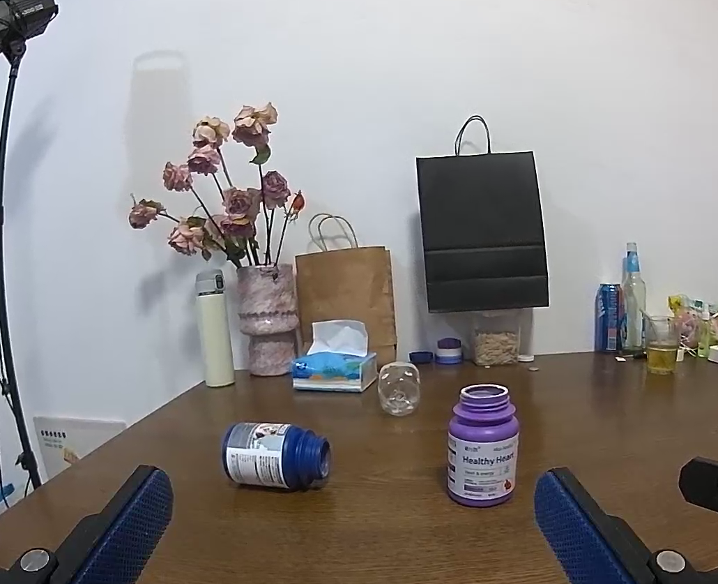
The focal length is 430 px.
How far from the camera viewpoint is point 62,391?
41.91 inches

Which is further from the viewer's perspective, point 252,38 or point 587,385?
point 252,38

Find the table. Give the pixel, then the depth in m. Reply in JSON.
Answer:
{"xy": [355, 570], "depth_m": 0.253}

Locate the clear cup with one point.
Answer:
[398,390]

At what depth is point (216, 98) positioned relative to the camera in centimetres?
98.7

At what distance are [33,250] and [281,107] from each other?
0.87 m

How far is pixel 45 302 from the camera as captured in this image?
105.5cm

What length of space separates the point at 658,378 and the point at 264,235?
83.3cm

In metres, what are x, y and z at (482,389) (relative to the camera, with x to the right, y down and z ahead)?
(0.109, 0.084, 0.359)

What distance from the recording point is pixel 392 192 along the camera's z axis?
0.96 meters

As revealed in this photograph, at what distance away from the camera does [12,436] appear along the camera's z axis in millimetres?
1092

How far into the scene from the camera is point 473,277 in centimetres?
83.0

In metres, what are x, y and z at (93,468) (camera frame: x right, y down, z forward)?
(-0.325, 0.205, 0.417)

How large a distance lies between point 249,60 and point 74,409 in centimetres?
111.6

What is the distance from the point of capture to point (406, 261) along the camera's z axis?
0.96 m

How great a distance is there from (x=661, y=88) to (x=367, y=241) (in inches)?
37.37

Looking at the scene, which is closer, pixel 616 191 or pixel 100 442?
pixel 616 191

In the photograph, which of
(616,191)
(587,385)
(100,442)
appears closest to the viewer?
(587,385)

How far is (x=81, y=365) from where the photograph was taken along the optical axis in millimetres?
1054
